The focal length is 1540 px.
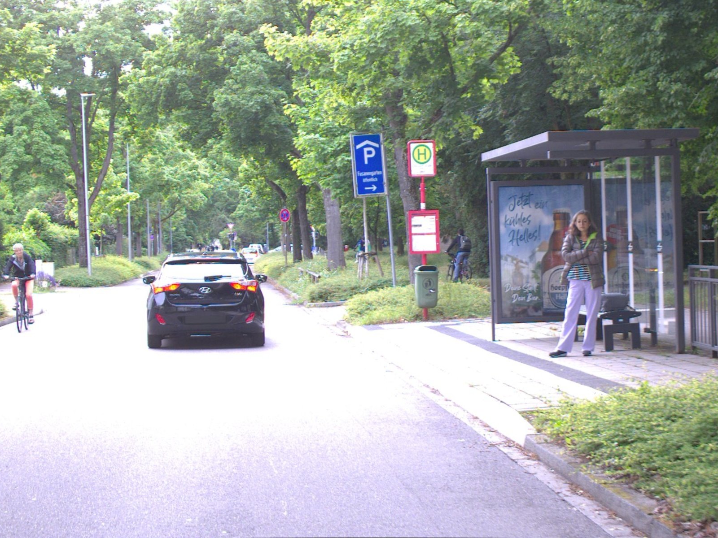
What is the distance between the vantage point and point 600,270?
17.0 meters

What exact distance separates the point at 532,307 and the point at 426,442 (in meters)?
8.70

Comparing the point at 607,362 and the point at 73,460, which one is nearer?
the point at 73,460

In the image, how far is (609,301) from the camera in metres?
17.1

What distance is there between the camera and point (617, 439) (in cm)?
961

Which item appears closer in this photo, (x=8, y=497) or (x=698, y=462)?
(x=698, y=462)

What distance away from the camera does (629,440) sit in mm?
9462

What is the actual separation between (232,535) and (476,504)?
1.61 meters

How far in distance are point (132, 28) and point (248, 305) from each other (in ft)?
157

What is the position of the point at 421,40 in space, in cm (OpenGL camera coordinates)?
(107, 389, -2635)

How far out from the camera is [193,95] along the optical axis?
51100mm

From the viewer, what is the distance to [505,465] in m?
10.5

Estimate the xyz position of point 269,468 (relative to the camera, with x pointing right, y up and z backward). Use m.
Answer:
(-0.61, -1.35, -10.49)

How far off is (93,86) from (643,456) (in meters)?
61.4

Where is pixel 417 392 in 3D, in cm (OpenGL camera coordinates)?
(59, -124, -1550)

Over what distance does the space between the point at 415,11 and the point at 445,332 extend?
21.3ft

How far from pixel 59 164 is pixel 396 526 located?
59.6 metres

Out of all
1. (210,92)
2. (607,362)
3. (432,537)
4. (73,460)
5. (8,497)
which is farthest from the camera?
(210,92)

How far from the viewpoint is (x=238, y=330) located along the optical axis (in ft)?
73.4

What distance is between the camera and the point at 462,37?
92.7ft

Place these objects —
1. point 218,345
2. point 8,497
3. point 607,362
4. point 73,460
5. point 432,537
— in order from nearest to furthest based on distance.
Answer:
1. point 432,537
2. point 8,497
3. point 73,460
4. point 607,362
5. point 218,345

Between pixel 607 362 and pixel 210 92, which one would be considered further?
pixel 210 92

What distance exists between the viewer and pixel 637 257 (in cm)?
2033
